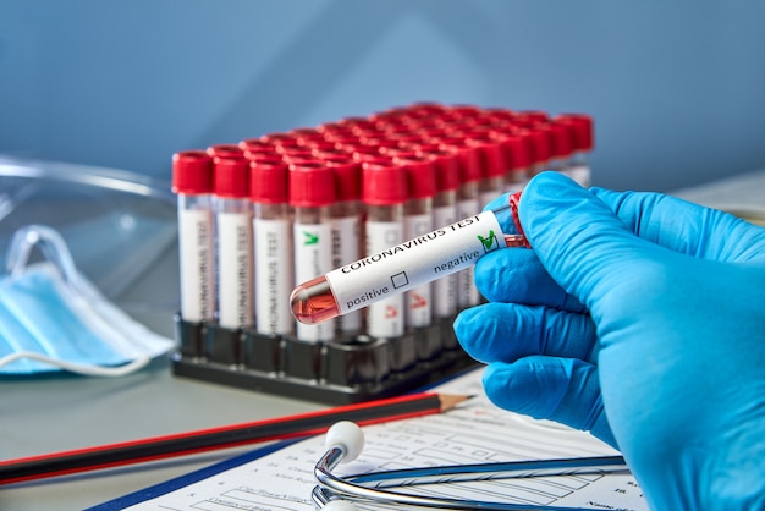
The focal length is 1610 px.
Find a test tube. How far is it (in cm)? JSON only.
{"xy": [405, 265], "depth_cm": 53.7}
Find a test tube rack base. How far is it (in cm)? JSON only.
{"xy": [319, 361], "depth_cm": 66.6}
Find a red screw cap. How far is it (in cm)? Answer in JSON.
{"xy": [192, 172], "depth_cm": 67.9}
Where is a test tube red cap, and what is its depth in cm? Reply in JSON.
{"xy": [516, 218], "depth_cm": 55.0}
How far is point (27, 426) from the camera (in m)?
0.65
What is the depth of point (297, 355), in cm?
66.8
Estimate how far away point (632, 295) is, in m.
0.49
